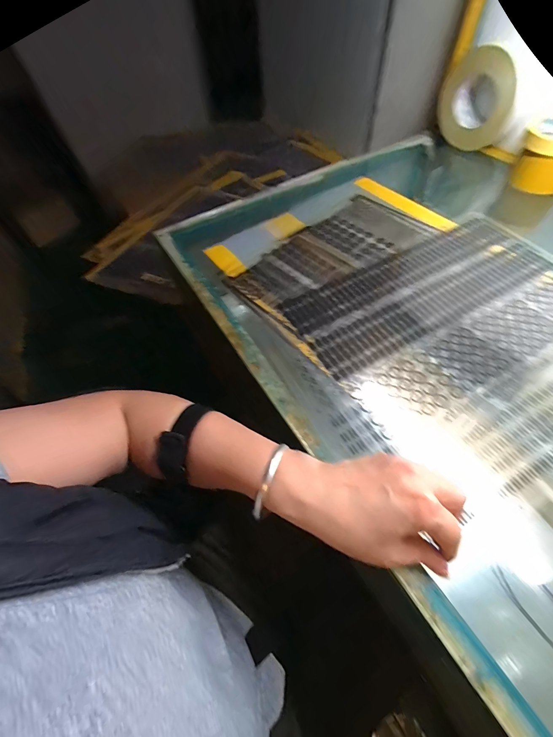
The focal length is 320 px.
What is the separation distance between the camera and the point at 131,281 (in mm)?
802

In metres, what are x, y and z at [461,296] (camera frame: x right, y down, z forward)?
(0.233, -0.091, 0.402)

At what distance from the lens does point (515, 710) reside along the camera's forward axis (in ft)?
0.68

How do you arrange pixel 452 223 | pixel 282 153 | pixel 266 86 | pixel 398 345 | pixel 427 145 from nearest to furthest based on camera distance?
pixel 398 345, pixel 452 223, pixel 427 145, pixel 266 86, pixel 282 153

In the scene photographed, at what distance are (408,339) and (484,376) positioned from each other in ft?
0.28

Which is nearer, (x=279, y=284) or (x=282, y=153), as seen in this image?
(x=279, y=284)

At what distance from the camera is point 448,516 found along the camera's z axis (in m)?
0.20

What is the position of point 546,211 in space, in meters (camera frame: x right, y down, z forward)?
(0.472, -0.275, 0.559)

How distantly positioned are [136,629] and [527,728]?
252 mm

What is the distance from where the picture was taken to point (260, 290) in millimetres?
428

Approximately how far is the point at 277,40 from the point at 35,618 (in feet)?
4.11

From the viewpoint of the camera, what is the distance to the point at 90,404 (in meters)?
0.27

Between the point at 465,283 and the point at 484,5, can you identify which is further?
the point at 484,5

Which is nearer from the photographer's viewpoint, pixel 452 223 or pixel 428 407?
pixel 428 407

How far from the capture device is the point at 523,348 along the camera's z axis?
0.36 metres

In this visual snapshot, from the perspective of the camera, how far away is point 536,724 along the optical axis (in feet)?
0.67

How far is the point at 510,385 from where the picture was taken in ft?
1.08

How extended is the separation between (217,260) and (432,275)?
0.31 metres

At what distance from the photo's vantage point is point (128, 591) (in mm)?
182

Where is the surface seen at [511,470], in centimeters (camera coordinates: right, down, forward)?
(20.8, 9.0, 28.3)

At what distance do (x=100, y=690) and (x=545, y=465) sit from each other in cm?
35.5

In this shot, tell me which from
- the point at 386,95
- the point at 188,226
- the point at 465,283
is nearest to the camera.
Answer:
the point at 465,283

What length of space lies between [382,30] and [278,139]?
42.2 centimetres
